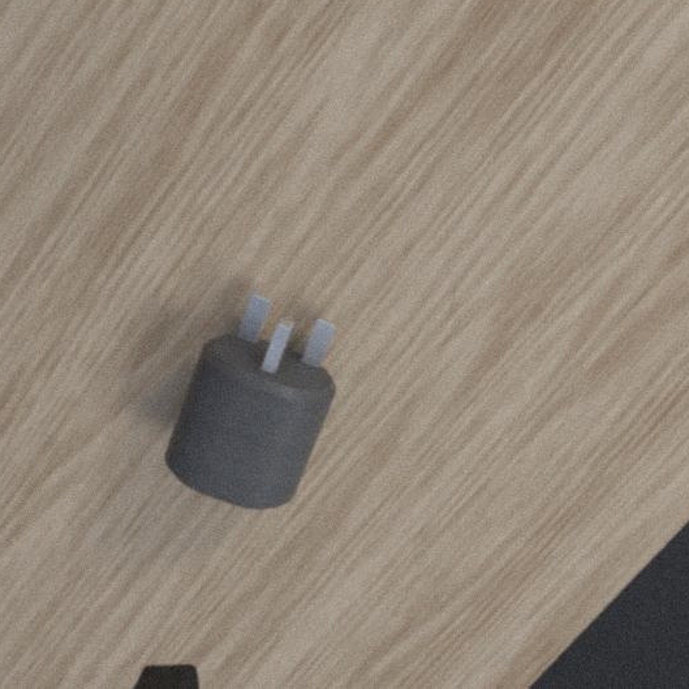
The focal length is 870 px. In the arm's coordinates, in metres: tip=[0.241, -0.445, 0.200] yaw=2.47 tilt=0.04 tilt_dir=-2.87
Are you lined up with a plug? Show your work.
Plug: pixel (253, 413)
Spot straight below the gripper: (455, 361)
Gap right in the image ≈ -0.061 m
Gap up in the image ≈ -0.002 m
Image right, in the arm's axes = (cos(yaw), sin(yaw)) = (cos(2.47), sin(2.47)) = (-0.783, 0.622)
Image up, in the arm's axes = (-sin(yaw), cos(yaw)) = (-0.622, -0.783)
Move = gap right × image right + gap up × image up = -0.061 × (-0.783, 0.622) + (-0.002) × (-0.622, -0.783) = (0.049, -0.036) m
New position = tip + move = (0.241, -0.445) + (0.049, -0.036) = (0.290, -0.481) m
Length of the move = √(0.049² + (-0.036)²) = 0.061 m
Lined up (within 0.02 m)? 0.061 ≥ 0.02, so no
